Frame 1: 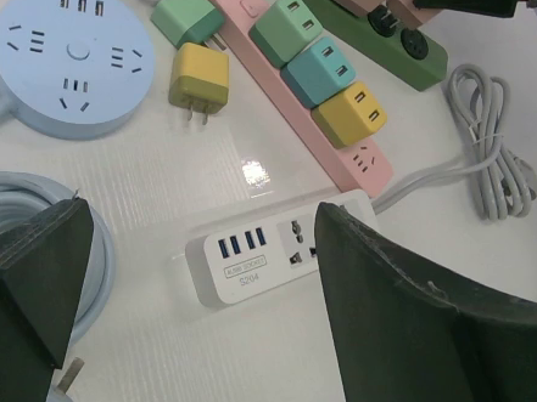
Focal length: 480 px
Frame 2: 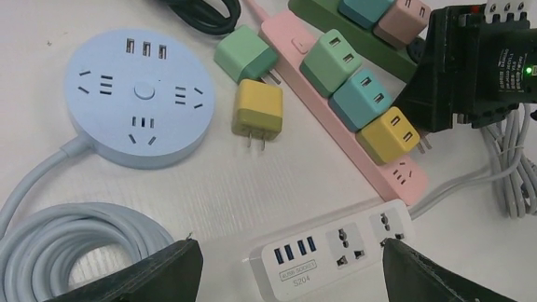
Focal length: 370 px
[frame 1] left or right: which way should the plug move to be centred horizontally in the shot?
left
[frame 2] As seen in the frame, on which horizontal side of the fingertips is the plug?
right
